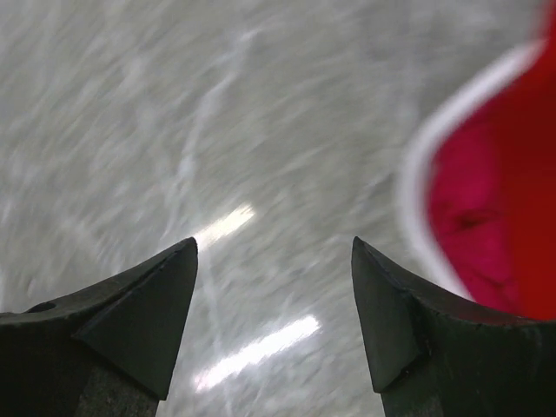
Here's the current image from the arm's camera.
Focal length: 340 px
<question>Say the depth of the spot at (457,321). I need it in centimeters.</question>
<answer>6</answer>
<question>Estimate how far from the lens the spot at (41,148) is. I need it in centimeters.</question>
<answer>37</answer>
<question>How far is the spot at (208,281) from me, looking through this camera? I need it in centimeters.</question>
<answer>35</answer>
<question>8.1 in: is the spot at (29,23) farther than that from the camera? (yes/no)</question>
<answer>Yes.</answer>
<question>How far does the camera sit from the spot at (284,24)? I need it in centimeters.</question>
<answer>33</answer>
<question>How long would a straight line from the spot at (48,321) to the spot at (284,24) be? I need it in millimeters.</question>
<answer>336</answer>
